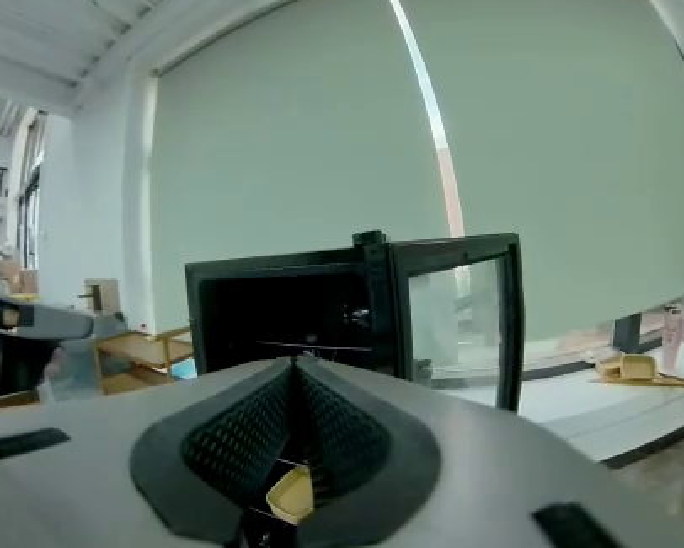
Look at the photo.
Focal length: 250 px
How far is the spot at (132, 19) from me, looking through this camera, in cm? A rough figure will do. 89
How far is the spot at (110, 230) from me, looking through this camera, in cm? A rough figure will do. 123
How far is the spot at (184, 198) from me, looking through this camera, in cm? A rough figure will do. 128
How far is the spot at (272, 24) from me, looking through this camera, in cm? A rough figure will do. 102
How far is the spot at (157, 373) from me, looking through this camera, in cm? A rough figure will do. 120
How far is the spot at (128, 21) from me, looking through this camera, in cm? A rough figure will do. 89
